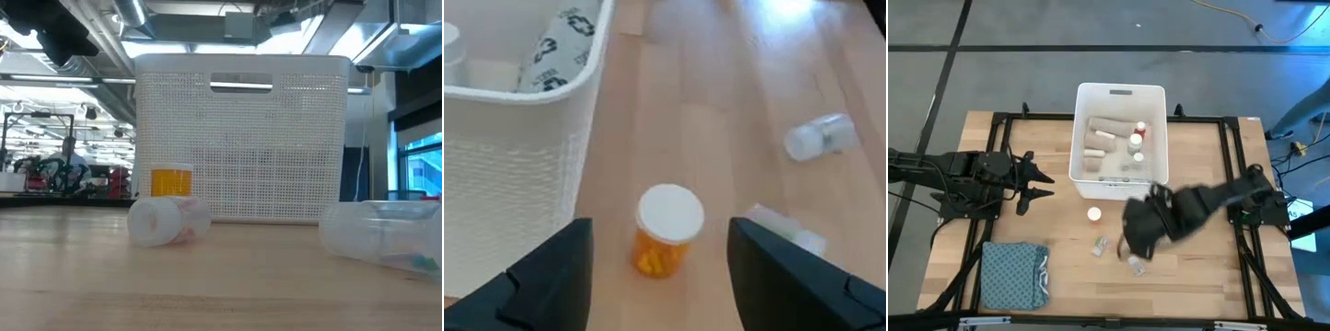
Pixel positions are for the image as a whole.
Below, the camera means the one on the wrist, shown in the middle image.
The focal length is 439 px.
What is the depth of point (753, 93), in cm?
49.7
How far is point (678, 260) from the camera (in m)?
0.331
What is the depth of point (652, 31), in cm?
55.8
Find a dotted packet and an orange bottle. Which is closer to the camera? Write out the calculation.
Dotted packet: at (559, 37), depth ≈ 34.2 cm
Orange bottle: at (665, 230), depth ≈ 29.9 cm
Depths: 29.9 < 34.2
Closer: orange bottle
